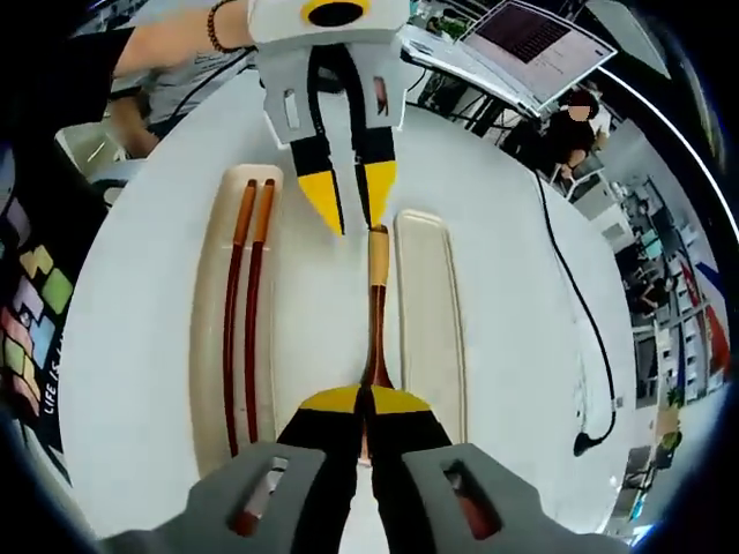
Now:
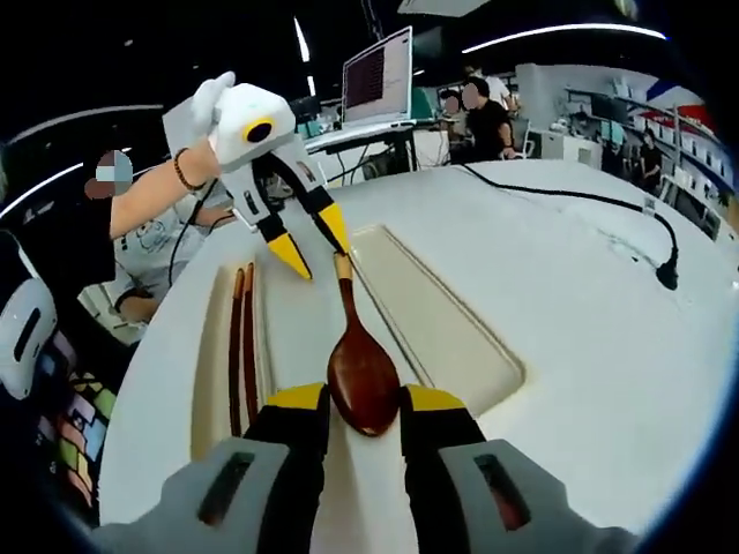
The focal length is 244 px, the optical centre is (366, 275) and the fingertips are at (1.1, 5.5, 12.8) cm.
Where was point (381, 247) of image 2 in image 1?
[430, 251]
